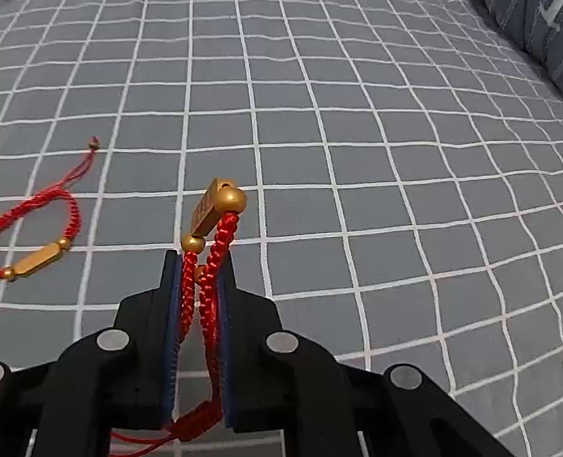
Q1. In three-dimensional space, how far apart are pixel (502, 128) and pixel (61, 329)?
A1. Just about 38.1 centimeters.

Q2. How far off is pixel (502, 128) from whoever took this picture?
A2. Somewhere near 32.8 centimeters.

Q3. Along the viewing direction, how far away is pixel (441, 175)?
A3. Looks like 28.1 centimeters.

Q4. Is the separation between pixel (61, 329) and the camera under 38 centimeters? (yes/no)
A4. yes

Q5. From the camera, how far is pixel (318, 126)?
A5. Close to 28.9 centimeters.

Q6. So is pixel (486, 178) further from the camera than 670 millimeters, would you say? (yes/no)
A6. no

